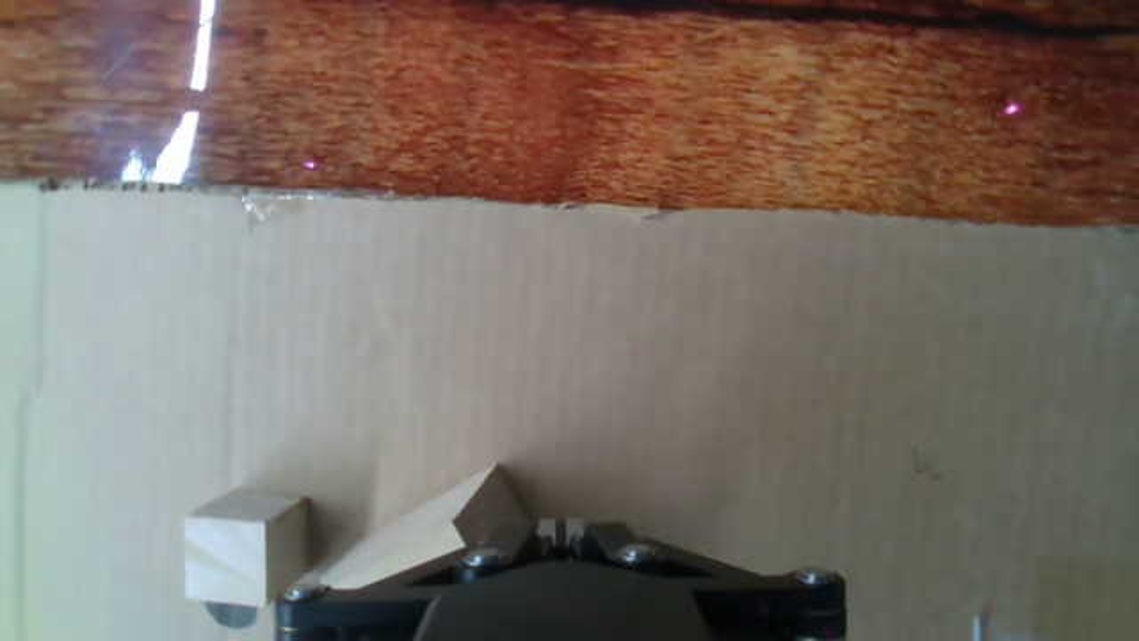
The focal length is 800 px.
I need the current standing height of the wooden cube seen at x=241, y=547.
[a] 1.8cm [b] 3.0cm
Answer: b
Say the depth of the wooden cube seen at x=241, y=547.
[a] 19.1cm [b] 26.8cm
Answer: b
